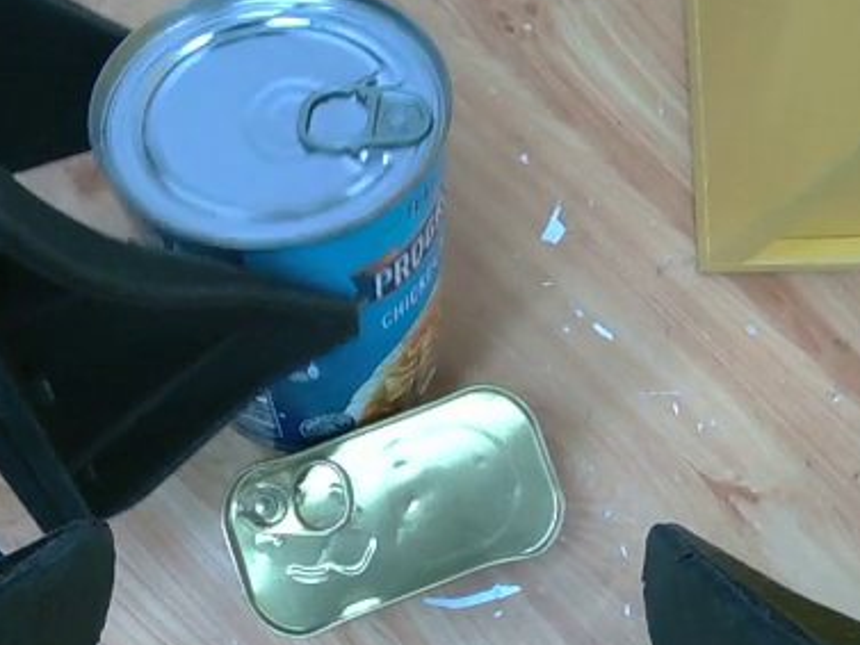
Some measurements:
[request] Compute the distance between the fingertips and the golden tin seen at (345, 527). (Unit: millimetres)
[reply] That's about 122 millimeters.
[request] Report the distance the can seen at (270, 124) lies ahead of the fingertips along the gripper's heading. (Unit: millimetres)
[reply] 103 millimeters or so.
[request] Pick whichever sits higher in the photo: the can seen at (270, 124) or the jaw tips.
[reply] The can seen at (270, 124) is higher in the photo.
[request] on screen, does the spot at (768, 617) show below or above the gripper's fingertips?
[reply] The spot at (768, 617) appears below the gripper's fingertips in the image.
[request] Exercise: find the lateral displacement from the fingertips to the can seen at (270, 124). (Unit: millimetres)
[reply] For the can seen at (270, 124): 26 millimeters left.
